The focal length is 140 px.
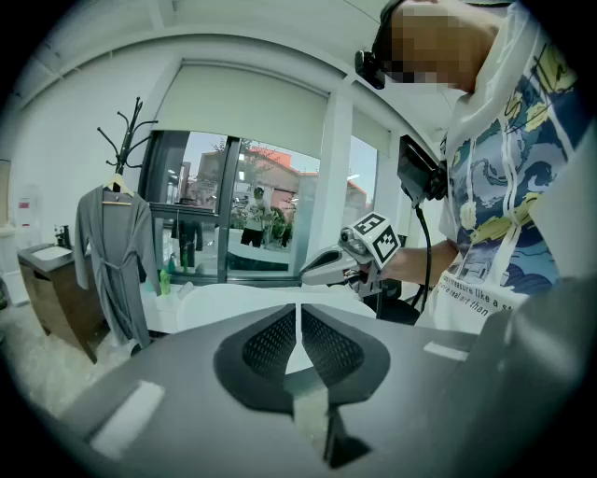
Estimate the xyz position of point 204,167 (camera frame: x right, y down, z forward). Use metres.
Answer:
(-0.764, -0.568, 0.952)

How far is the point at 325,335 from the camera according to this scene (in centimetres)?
7.5

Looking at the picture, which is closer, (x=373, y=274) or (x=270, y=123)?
(x=373, y=274)

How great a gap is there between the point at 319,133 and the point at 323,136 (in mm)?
44

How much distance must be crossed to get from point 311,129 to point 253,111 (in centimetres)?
52.8

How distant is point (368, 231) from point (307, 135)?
124.9 cm

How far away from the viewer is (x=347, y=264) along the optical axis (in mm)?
237

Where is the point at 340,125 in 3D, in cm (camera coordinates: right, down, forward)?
(38.5, -102.7, 106.4)

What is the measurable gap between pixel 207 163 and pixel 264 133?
52.3 centimetres

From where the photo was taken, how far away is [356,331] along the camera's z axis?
0.064 meters

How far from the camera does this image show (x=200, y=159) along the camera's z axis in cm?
92.5

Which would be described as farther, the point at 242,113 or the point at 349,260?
the point at 242,113

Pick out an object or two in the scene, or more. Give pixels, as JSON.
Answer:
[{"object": "dark cabinet", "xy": [56, 289]}, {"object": "coat rack", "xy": [129, 133]}, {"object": "grey robe", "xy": [117, 251]}]

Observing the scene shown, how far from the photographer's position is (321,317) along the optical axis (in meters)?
0.082

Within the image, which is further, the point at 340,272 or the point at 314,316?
the point at 340,272

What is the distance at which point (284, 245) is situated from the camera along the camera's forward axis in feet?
4.448

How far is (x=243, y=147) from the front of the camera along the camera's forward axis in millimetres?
1027

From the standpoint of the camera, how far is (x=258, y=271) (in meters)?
1.315
